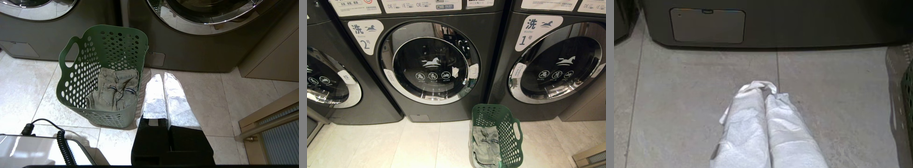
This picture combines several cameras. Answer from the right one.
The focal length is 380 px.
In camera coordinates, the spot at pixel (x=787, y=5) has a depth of 82 cm.
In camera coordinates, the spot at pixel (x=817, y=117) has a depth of 87 cm.
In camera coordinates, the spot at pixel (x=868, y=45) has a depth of 98 cm.
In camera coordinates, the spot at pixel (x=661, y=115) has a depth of 84 cm.
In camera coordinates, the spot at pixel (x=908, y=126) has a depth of 86 cm.
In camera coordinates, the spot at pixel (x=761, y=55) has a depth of 95 cm.
